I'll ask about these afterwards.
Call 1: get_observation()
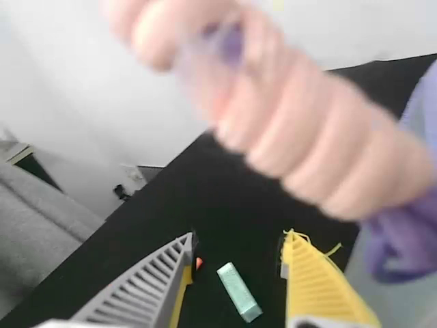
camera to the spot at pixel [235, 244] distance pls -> About 0.369 metres
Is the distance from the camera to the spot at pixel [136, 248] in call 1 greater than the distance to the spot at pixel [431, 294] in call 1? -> Yep
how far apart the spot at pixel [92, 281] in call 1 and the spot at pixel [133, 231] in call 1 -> About 0.087 metres
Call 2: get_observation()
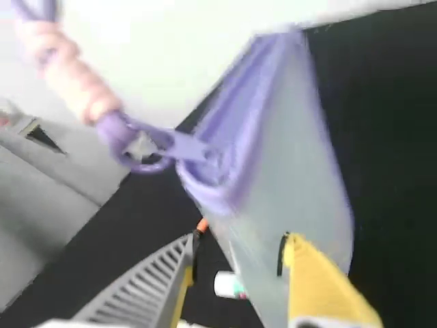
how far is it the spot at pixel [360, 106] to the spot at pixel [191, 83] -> About 0.985 metres
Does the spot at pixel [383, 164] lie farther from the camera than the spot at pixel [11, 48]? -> Nope
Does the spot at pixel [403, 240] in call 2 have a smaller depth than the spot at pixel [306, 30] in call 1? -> Yep
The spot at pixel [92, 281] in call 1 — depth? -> About 0.429 metres
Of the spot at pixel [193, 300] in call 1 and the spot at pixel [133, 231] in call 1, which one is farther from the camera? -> The spot at pixel [133, 231] in call 1
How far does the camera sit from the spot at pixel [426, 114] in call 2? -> About 0.348 metres
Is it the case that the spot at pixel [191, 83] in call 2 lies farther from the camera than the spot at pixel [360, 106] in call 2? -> Yep
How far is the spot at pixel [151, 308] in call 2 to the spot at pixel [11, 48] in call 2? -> About 1.791 metres
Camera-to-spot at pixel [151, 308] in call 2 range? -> About 0.083 metres
